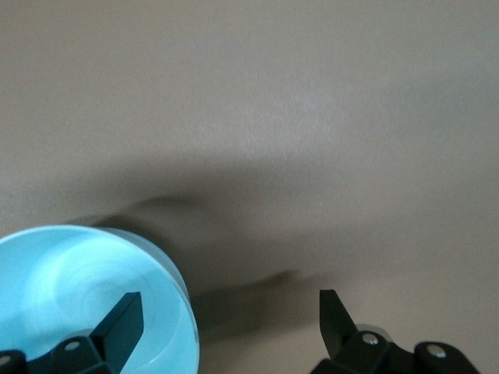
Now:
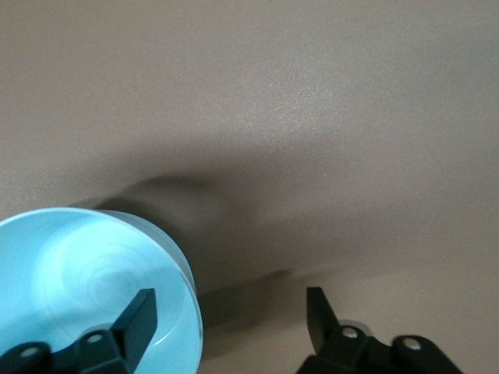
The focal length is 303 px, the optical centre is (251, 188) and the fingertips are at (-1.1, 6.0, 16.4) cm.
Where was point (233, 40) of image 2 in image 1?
[240, 72]
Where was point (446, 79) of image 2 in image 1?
[438, 118]
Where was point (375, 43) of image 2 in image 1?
[371, 83]
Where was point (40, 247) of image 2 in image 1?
[36, 262]
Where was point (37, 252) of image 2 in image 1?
[33, 267]
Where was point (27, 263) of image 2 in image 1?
[22, 278]
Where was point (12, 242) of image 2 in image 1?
[10, 258]
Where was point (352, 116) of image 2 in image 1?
[348, 149]
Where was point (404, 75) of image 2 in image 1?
[396, 114]
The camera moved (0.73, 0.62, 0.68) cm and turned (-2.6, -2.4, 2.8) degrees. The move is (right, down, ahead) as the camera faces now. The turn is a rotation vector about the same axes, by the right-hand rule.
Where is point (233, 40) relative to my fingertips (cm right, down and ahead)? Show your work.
Same point in image 1: (240, 72)
Lens distortion: small
With the camera's turn undone = (240, 72) rotated by (2.6, 2.4, -2.8) degrees = (247, 56)
Parallax in y = 56 - 40 = 16 px
Pixels from centre = 56 - 188 = -132 px
Depth = (focal length × move down - pixels from centre × move ahead) / parallax = (303 × 0.62 - (-132) × 0.68) / 16 = (187.86 - (-89.76)) / 16 = 277.62 / 16 = 17.4 cm
Right of the camera = (x - centre x) × depth / focal length = (233 - 251) × 17.4 / 303 = -1.0 cm
Down from the camera = (y - centre y) × depth / focal length = (40 - 188) × 17.4 / 303 = -8.5 cm
From the fingertips = (right, down, depth) - fingertips = (-1.0, -8.5, 17.4) - (-1.1, 6.0, 16.4) = (0.1, -14.5, 1.0) cm
Would the fingertips close on that exact spot? no
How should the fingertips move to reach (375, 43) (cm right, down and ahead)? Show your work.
Same point in image 1: (371, 83)
Lens distortion: small
With the camera's turn undone = (371, 83) rotated by (2.6, 2.4, -2.8) degrees = (382, 59)
Parallax in y = 59 - 43 = 16 px
Pixels from centre = 59 - 188 = -129 px
Depth = (focal length × move down - pixels from centre × move ahead) / parallax = (303 × 0.62 - (-129) × 0.68) / 16 = (187.86 - (-87.72)) / 16 = 275.58 / 16 = 17.2 cm
Right of the camera = (x - centre x) × depth / focal length = (375 - 251) × 17.2 / 303 = 7.0 cm
Down from the camera = (y - centre y) × depth / focal length = (43 - 188) × 17.2 / 303 = -8.2 cm
From the fingertips = (right, down, depth) - fingertips = (7.0, -8.2, 17.2) - (-1.1, 6.0, 16.4) = (8.1, -14.2, 0.8) cm
Would the fingertips close on that exact spot? no
